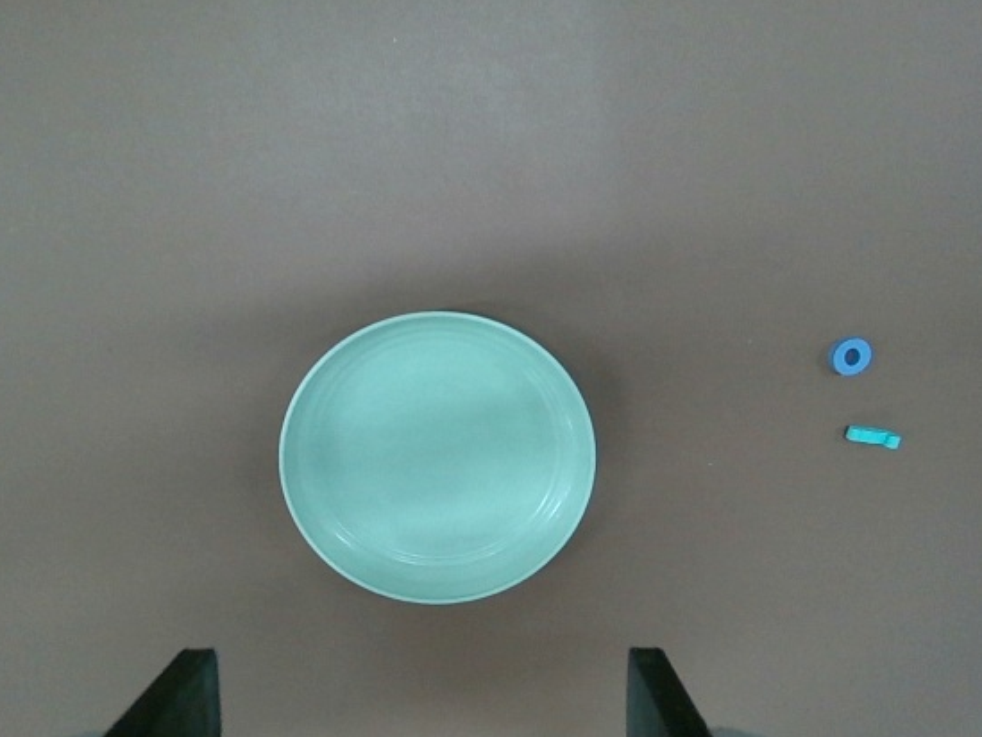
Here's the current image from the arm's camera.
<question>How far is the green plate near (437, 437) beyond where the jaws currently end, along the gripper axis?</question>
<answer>11.4 inches</answer>
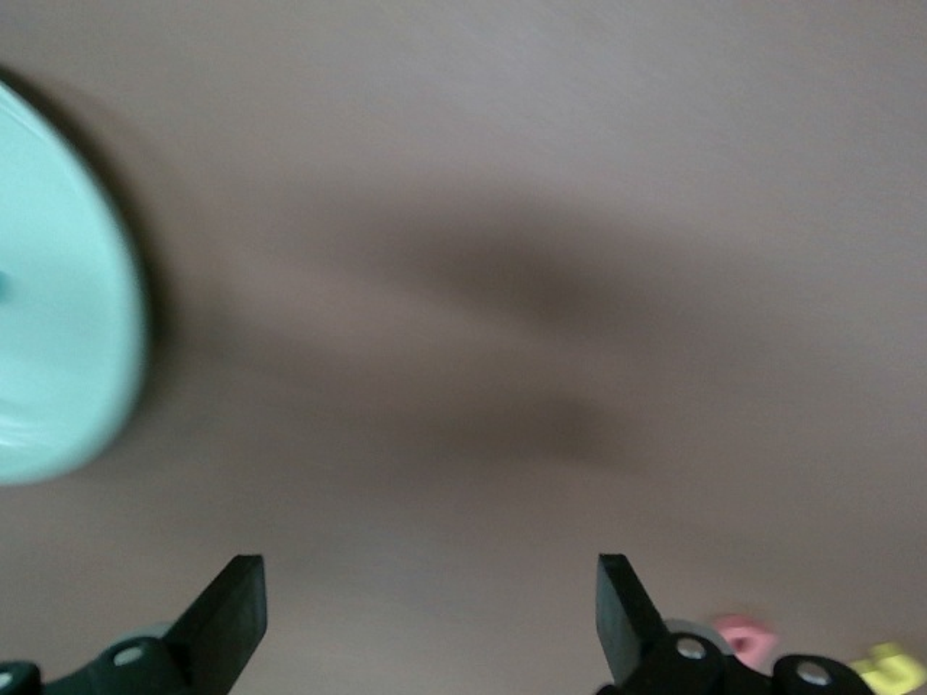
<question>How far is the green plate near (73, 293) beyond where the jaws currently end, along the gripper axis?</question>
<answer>3.7 inches</answer>
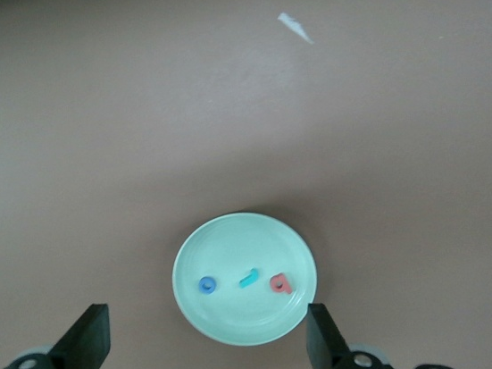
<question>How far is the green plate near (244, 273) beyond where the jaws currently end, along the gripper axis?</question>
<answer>12.7 inches</answer>
